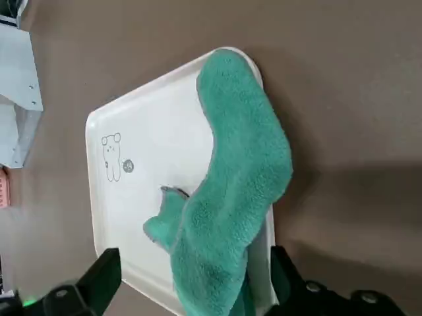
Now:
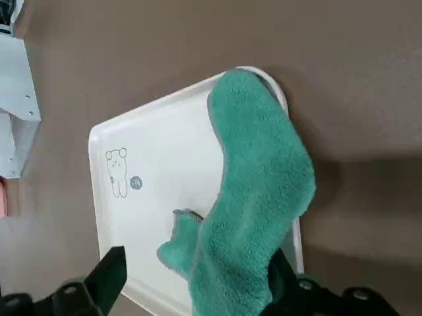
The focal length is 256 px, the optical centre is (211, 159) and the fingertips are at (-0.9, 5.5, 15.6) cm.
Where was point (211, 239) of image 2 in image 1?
[194, 216]
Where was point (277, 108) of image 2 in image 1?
[258, 90]
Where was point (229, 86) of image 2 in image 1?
[215, 67]
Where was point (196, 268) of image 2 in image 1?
[178, 243]
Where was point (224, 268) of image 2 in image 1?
[203, 244]
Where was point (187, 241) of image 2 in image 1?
[172, 217]
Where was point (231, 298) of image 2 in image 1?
[206, 271]
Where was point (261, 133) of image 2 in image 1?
[243, 116]
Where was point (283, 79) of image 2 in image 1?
[261, 61]
